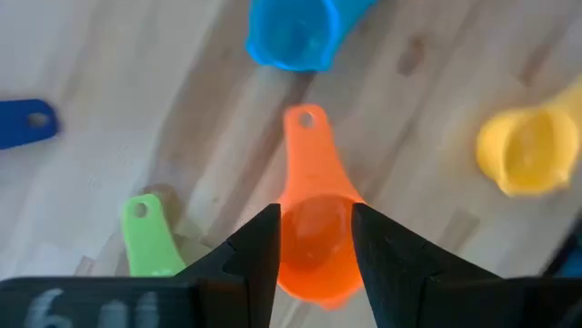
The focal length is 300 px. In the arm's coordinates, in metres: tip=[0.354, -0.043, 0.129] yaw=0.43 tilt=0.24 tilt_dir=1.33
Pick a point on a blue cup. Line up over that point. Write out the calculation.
Blue cup: pixel (300, 28)
Where the gripper would land: (288, 174)
Gap right in the picture ≈ 0.015 m
Gap up in the picture ≈ 0.103 m
Picture right, in the arm's axes = (cos(yaw), sin(yaw)) = (cos(0.43), sin(0.43)) = (0.909, 0.417)
Picture up, in the arm's axes = (-sin(yaw), cos(yaw)) = (-0.417, 0.909)
Move = gap right × picture right + gap up × picture up = 0.015 × (0.909, 0.417) + 0.103 × (-0.417, 0.909) = (-0.029, 0.100) m
Goal = tip + move = (0.354, -0.043) + (-0.029, 0.100) = (0.325, 0.057) m
Distance to move = √((-0.029)² + 0.100²) = 0.104 m
Already lined up (within 0.02 m)? 0.104 ≥ 0.02, so no
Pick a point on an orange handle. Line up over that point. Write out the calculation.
Orange handle: pixel (316, 174)
Where the gripper would land: (288, 174)
Gap right in the picture ≈ 0.018 m
Gap up in the picture ≈ -0.001 m
Picture right, in the arm's axes = (cos(yaw), sin(yaw)) = (cos(0.43), sin(0.43)) = (0.909, 0.417)
Picture up, in the arm's axes = (-sin(yaw), cos(yaw)) = (-0.417, 0.909)
Move = gap right × picture right + gap up × picture up = 0.018 × (0.909, 0.417) + (-0.001) × (-0.417, 0.909) = (0.017, 0.007) m
Goal = tip + move = (0.354, -0.043) + (0.017, 0.007) = (0.371, -0.036) m
Distance to move = √(0.017² + 0.007²) = 0.018 m
Already lined up (within 0.02 m)? 0.018 < 0.02, so yes
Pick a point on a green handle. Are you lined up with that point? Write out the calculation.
Green handle: pixel (155, 259)
Where the gripper would land: (288, 174)
Gap right in the picture ≈ -0.097 m
Gap up in the picture ≈ -0.065 m
Picture right, in the arm's axes = (cos(yaw), sin(yaw)) = (cos(0.43), sin(0.43)) = (0.909, 0.417)
Picture up, in the arm's axes = (-sin(yaw), cos(yaw)) = (-0.417, 0.909)
Move = gap right × picture right + gap up × picture up = -0.097 × (0.909, 0.417) + (-0.065) × (-0.417, 0.909) = (-0.061, -0.100) m
Goal = tip + move = (0.354, -0.043) + (-0.061, -0.100) = (0.293, -0.143) m
Distance to move = √((-0.061)² + (-0.100)²) = 0.117 m
Lined up (within 0.02 m)? 0.117 ≥ 0.02, so no
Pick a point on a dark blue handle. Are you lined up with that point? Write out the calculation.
Dark blue handle: pixel (29, 123)
Where the gripper would land: (288, 174)
Gap right in the picture ≈ -0.179 m
Gap up in the picture ≈ 0.035 m
Picture right, in the arm's axes = (cos(yaw), sin(yaw)) = (cos(0.43), sin(0.43)) = (0.909, 0.417)
Picture up, in the arm's axes = (-sin(yaw), cos(yaw)) = (-0.417, 0.909)
Move = gap right × picture right + gap up × picture up = -0.179 × (0.909, 0.417) + 0.035 × (-0.417, 0.909) = (-0.177, -0.043) m
Goal = tip + move = (0.354, -0.043) + (-0.177, -0.043) = (0.177, -0.086) m
Distance to move = √((-0.177)² + (-0.043)²) = 0.182 m
Lined up (within 0.02 m)? 0.182 ≥ 0.02, so no
